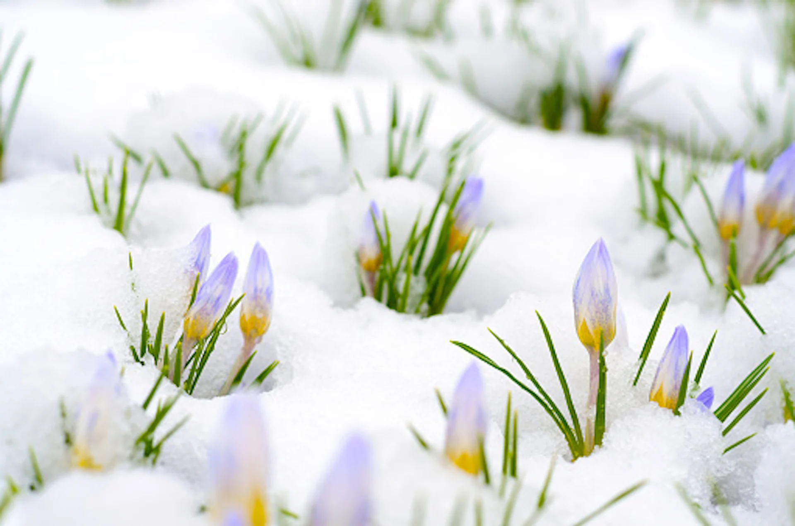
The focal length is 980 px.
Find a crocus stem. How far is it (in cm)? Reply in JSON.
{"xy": [591, 403], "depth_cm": 37.4}
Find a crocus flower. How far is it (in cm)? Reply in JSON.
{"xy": [254, 308], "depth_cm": 38.4}
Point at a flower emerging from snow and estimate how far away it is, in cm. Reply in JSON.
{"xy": [98, 418], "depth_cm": 30.7}
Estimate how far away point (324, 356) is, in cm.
41.9
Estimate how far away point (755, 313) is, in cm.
43.1
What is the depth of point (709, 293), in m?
0.484
